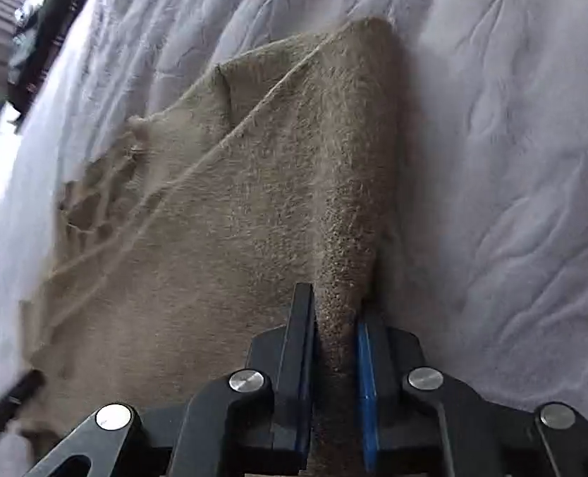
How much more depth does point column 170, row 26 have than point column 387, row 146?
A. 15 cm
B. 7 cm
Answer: A
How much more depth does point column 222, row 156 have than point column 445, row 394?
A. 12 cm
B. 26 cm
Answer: A
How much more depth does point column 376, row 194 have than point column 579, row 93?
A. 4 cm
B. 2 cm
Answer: A
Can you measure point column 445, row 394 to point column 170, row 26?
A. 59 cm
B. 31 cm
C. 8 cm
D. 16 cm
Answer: B
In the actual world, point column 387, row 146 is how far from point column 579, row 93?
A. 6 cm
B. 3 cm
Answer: A
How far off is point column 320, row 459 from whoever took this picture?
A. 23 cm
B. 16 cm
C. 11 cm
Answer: C
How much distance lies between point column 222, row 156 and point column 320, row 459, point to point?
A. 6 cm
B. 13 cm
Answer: B
